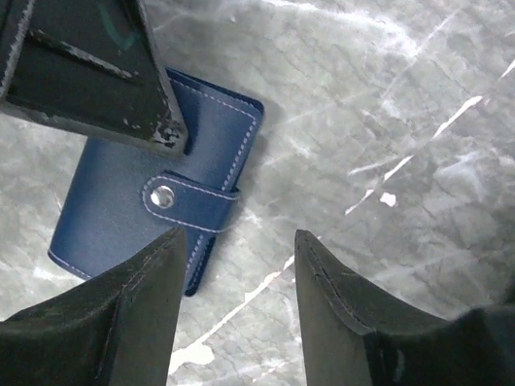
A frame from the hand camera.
**Distance, please: fingertips to the card holder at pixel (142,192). [mm]**
67 millimeters

